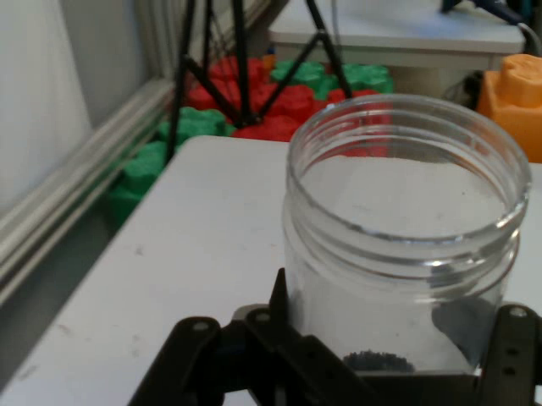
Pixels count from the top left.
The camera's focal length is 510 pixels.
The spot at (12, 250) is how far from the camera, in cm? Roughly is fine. Relative to the camera, the spot at (12, 250) sits at a depth of 65 cm.
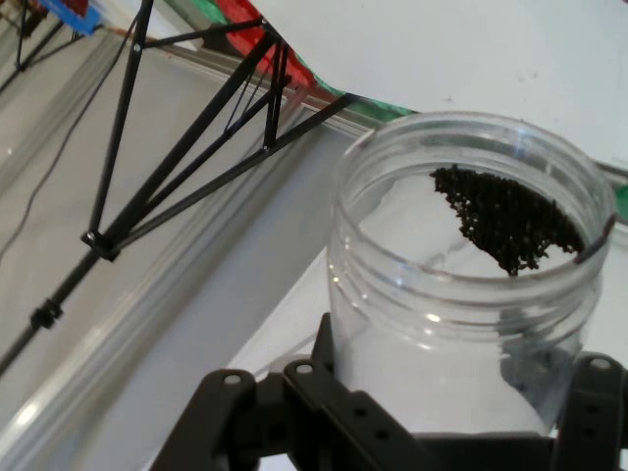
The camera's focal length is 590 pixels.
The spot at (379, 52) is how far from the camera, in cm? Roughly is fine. Relative to the camera, the spot at (379, 52) sits at a depth of 61 cm.
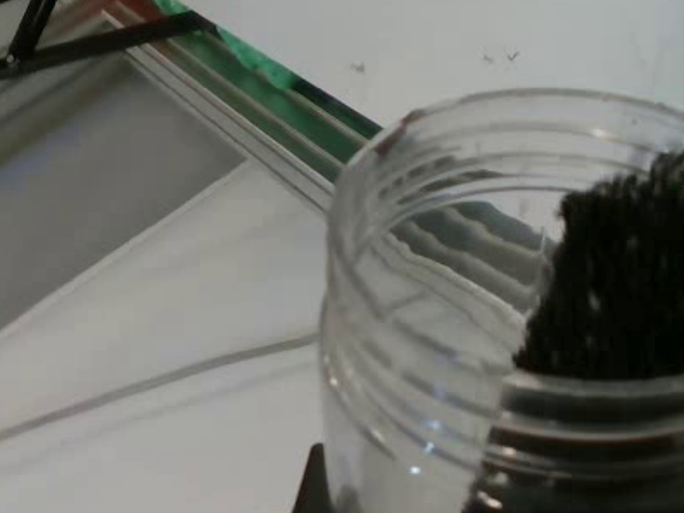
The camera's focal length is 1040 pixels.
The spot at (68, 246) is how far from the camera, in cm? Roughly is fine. Relative to the camera, the spot at (68, 246) sits at a depth of 94 cm.
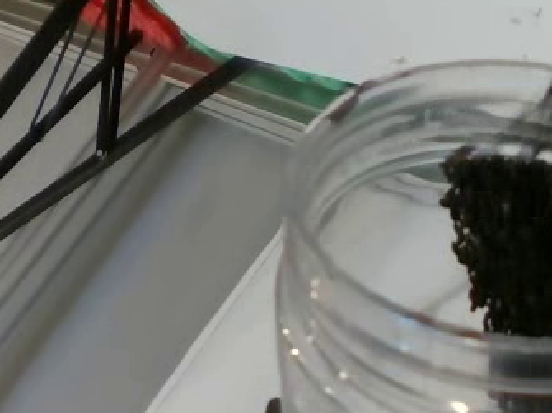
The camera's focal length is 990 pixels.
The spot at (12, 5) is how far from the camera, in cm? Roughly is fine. Relative to the camera, the spot at (12, 5) sits at a depth of 157 cm.
